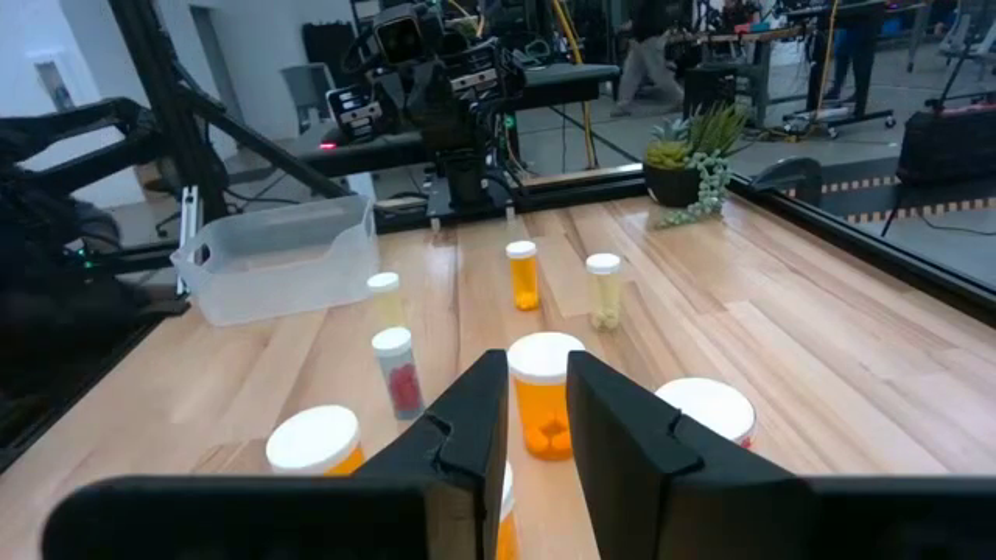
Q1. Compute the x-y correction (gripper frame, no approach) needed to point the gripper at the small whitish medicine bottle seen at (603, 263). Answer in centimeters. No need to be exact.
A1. It's 8 cm right and 7 cm down in the gripper's frame.

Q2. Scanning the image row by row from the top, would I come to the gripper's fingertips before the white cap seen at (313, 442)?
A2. Yes.

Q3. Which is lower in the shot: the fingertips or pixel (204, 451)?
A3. In the shot, pixel (204, 451) appears lower than the fingertips.

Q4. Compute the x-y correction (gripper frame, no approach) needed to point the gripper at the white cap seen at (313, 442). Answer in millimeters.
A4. The in-plane displacement from the gripper axis to the white cap seen at (313, 442) amounts to 98 mm left and 105 mm down.

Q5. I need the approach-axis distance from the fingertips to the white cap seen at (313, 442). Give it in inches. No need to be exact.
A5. About 4 in.

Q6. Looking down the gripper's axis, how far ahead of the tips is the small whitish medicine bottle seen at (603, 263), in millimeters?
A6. Roughly 287 mm.

